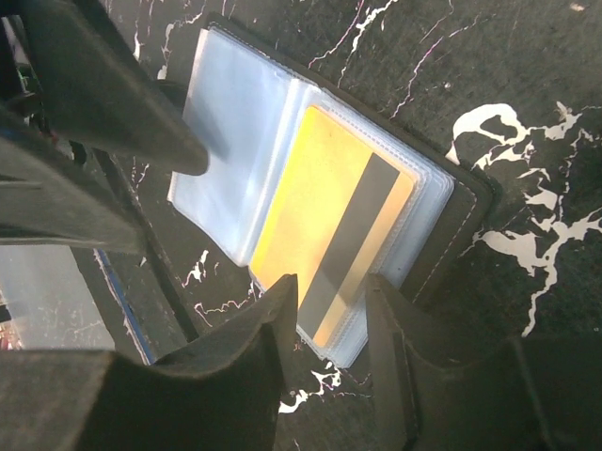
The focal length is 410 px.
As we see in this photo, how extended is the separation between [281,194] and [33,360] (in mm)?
141

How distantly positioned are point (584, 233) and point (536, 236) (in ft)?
0.041

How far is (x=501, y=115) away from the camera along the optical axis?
11.7 centimetres

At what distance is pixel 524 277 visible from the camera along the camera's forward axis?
120 millimetres

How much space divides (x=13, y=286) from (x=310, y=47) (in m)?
0.668

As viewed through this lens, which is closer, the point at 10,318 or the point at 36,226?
the point at 36,226

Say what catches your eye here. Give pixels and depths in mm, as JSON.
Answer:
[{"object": "holder", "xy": [229, 123], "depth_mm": 193}]

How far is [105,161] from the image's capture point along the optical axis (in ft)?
1.075

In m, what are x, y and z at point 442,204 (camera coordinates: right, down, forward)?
(0.047, -0.007, 0.130)

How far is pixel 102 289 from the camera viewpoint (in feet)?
1.230

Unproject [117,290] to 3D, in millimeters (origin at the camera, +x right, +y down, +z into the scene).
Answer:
(-154, 55, 356)

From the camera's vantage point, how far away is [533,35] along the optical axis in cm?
10.7

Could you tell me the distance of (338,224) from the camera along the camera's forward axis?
0.155 metres

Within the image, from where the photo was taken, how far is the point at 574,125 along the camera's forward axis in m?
0.104

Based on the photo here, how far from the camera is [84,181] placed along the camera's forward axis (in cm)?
13.7

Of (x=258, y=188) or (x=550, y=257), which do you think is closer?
(x=550, y=257)

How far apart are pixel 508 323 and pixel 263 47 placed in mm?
148

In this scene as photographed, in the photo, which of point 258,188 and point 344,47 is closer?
point 344,47
